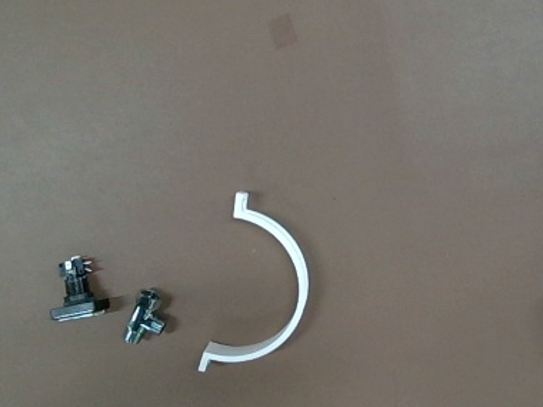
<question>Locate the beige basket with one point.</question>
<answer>not found</answer>
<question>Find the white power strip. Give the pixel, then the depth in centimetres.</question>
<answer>no white power strip in view</answer>
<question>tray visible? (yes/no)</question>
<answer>no</answer>
<question>Give me the range from the camera to the white curved strip. Use centimetres. Leave out the unit.</question>
<answer>56.7</answer>
